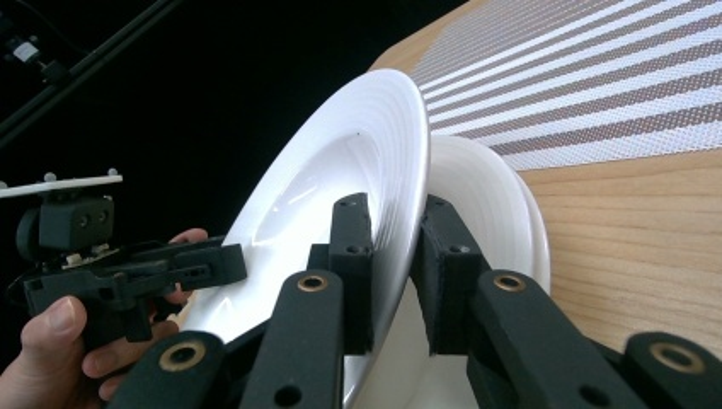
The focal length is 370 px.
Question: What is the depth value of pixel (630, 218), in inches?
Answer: 5.5 inches or so.

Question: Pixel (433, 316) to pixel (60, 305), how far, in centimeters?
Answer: About 22.1 centimeters, straight-line.

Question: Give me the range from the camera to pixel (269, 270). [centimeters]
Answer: Looks like 22.6 centimeters.

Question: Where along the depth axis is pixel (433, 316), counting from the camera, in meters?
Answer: I'd say 0.081 meters.

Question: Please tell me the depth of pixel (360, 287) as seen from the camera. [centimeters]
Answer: Roughly 7.9 centimeters.

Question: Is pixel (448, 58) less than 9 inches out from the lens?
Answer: No.

